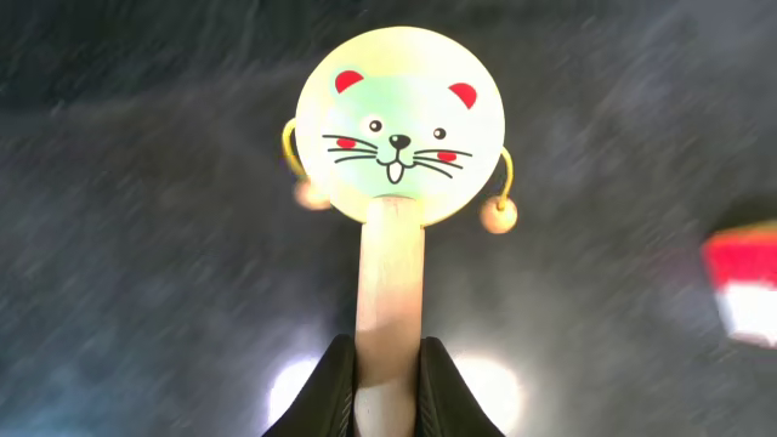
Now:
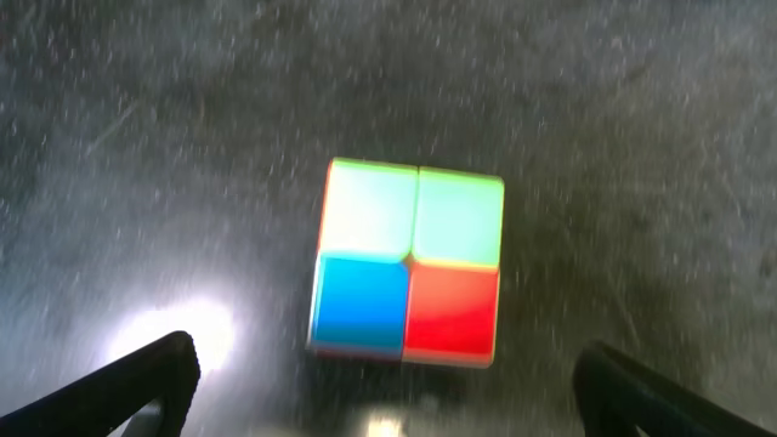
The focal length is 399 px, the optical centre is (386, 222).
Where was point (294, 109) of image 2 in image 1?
[638, 197]
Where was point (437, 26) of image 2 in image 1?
[698, 95]
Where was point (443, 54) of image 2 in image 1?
[712, 114]
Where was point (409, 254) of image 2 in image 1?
out of view
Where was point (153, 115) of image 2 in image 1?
[552, 241]
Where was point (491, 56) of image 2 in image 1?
[744, 101]
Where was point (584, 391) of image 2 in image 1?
on the gripper
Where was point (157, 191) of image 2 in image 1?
[582, 292]
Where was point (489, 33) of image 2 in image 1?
[735, 85]
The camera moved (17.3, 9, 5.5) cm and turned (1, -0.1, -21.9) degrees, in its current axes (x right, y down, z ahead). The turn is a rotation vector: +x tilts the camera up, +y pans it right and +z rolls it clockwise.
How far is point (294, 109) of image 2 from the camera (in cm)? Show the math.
Match in image 1: (638, 197)
Lens distortion: small
Without the rotation = (638, 197) rotated by (-1, 0.1, 21.9) degrees = (629, 300)
Parallax in x = 629 - 294 = 335 px
Pixels from centre = 629 - 386 = 243 px
Depth = (focal length * move right - pixels from centre * move ahead) / parallax = (399 * 17.3 - 243 * 5.5) / 335 = (6902.7 - 1336.5) / 335 = 5566.2 / 335 = 16.6 cm
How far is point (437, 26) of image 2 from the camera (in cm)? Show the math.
Match in image 1: (698, 95)
Lens distortion: small
Without the rotation = (698, 95) rotated by (-1, 0.1, 21.9) degrees = (722, 227)
Parallax in x = 722 - 437 = 285 px
Pixels from centre = 722 - 386 = 336 px
Depth = (focal length * move right - pixels from centre * move ahead) / parallax = (399 * 17.3 - 336 * 5.5) / 285 = (6902.7 - 1848) / 285 = 5054.7 / 285 = 17.7 cm
